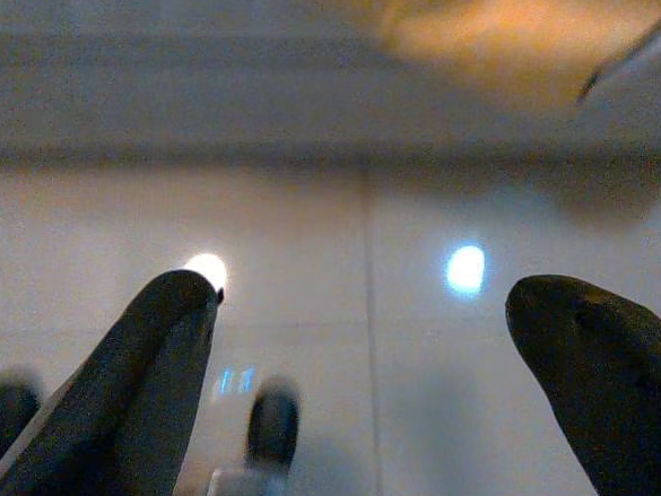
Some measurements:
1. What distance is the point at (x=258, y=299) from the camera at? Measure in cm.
Around 65.7 centimeters.
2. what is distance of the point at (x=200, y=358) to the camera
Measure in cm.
Around 9.1 centimeters.
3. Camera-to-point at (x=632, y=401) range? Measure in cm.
Around 6.7 centimeters.
